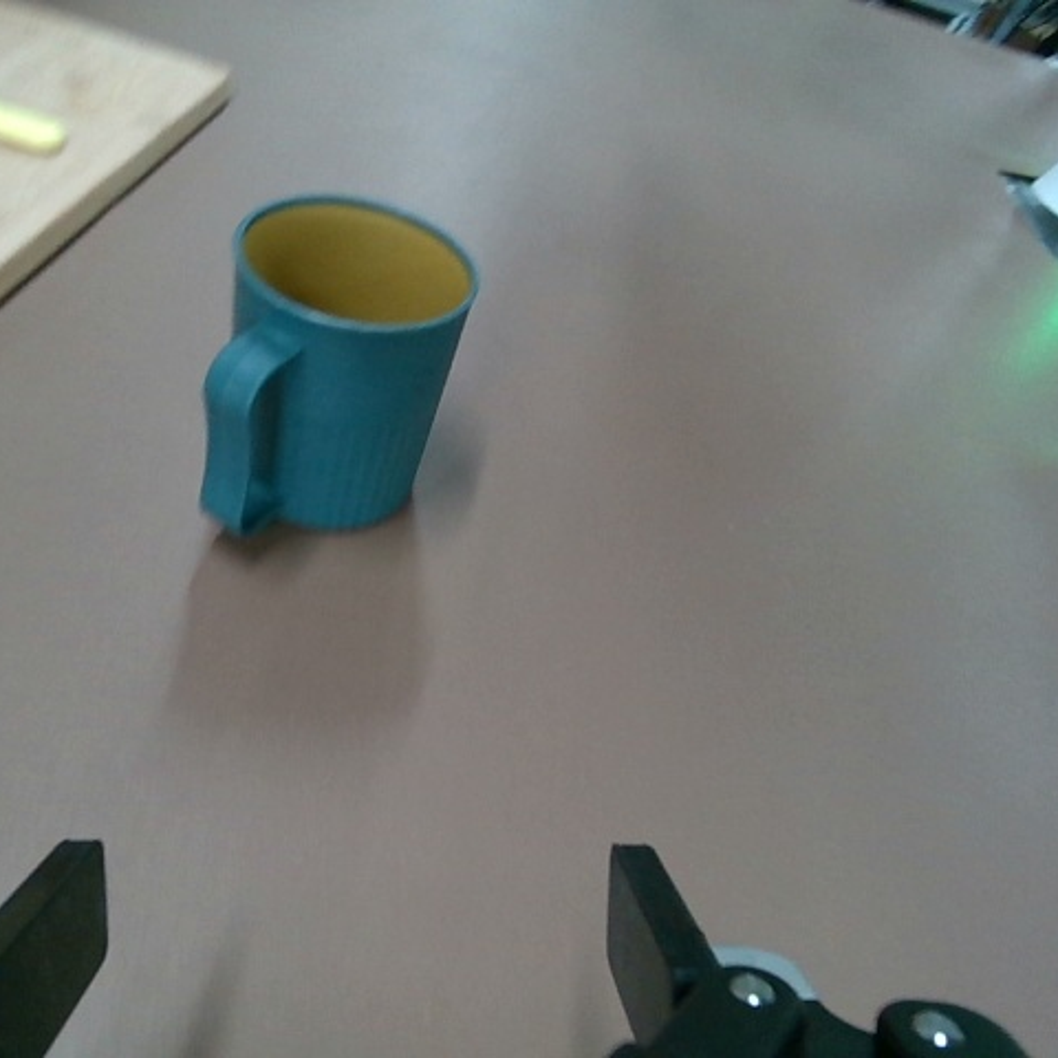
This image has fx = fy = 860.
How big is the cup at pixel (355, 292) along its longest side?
around 11.7 centimetres

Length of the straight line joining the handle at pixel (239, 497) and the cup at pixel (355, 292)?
around 9.4 centimetres

